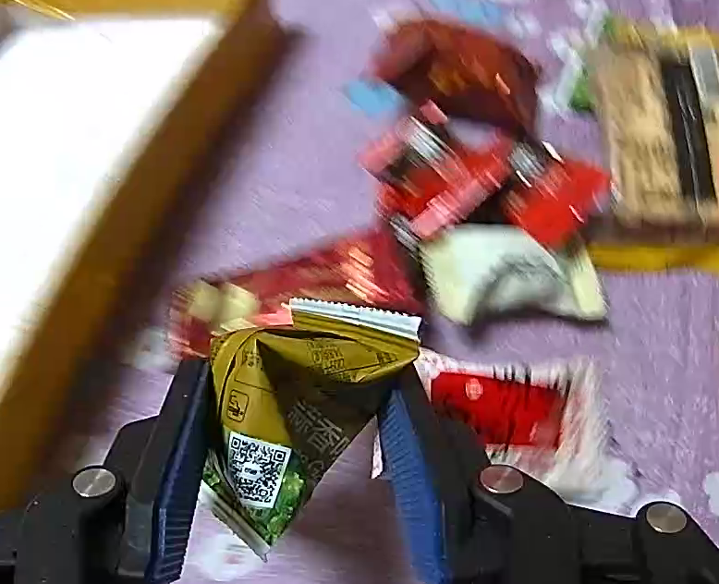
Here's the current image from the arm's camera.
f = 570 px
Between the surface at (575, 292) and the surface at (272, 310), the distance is 94 mm.
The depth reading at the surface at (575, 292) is 167 mm.
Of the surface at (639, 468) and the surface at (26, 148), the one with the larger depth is the surface at (26, 148).
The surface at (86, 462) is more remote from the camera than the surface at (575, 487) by 23 mm.
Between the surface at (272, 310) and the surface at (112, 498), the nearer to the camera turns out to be the surface at (112, 498).
